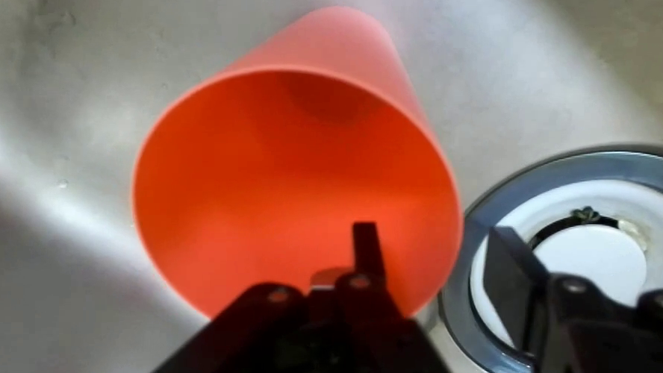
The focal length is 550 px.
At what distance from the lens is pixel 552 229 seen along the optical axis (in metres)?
0.344

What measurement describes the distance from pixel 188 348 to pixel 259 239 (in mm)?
96

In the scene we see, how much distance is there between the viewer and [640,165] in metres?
0.298

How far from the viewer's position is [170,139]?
147 millimetres

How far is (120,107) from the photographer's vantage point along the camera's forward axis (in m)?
0.304

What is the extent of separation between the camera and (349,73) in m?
0.129

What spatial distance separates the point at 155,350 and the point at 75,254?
2.93 inches

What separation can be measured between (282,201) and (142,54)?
0.428 feet

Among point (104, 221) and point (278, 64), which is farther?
point (104, 221)

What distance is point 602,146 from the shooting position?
0.290 metres

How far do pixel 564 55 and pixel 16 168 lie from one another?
0.990 ft

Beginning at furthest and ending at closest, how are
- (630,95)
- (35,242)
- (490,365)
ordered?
(490,365), (35,242), (630,95)

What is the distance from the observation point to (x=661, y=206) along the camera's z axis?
32.0 cm

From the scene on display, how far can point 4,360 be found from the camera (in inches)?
10.38

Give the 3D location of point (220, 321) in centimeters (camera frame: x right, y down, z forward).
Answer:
(-2.2, 2.7, 10.9)

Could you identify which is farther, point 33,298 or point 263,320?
point 33,298

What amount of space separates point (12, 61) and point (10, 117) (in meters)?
0.033

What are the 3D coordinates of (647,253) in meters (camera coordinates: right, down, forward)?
(0.200, 0.042, 0.345)

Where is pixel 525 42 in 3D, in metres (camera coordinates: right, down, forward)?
(0.093, -0.069, 0.265)

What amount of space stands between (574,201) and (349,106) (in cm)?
15.4

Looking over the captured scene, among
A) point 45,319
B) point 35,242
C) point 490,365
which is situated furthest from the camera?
point 490,365

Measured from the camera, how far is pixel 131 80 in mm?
296

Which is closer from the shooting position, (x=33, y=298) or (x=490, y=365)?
(x=33, y=298)
